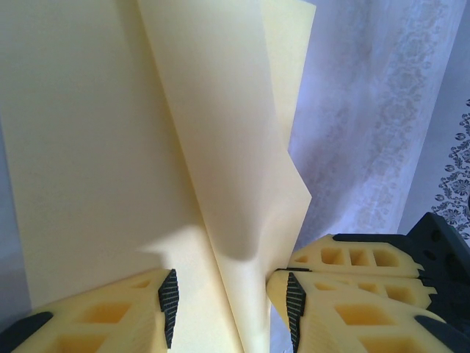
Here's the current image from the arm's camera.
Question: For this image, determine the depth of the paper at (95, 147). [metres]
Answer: Close to 0.067 metres.

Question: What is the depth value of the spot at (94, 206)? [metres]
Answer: About 0.070 metres from the camera.

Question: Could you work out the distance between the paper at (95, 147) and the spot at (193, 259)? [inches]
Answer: Straight line: 2.2 inches.

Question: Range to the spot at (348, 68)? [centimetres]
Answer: Roughly 16.3 centimetres.

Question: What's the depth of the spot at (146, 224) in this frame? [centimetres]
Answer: About 8.4 centimetres.

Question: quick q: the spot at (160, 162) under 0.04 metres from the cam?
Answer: no

